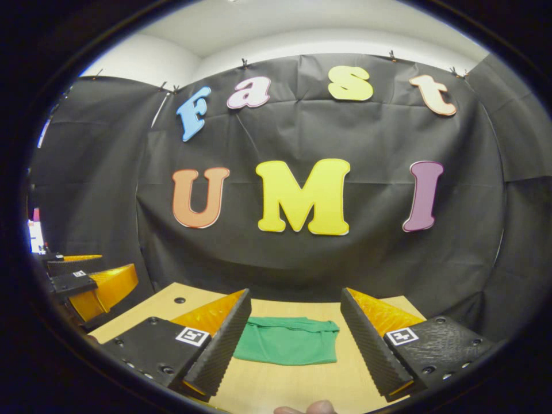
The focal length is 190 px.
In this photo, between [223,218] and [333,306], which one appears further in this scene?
[223,218]

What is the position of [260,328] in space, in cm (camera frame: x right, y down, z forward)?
(-6.3, 44.6, 47.6)

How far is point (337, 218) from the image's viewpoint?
63.1cm

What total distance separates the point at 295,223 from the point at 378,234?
0.32 metres

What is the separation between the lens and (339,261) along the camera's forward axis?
0.65 meters

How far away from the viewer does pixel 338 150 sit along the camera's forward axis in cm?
62.7

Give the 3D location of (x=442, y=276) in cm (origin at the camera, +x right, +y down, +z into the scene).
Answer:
(67.9, 32.7, 47.0)

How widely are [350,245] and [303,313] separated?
34.0 centimetres

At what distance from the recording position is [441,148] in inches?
18.87

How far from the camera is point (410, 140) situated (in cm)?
53.8

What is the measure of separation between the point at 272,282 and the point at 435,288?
722mm

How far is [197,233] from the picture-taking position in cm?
78.4

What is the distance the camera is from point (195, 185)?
80.6cm

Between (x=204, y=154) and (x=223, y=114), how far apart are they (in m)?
0.26

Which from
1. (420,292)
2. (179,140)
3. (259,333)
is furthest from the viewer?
(179,140)

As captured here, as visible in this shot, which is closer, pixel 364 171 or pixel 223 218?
pixel 364 171

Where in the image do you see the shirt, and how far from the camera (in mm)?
[287, 342], 406 mm

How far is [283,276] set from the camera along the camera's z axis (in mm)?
705
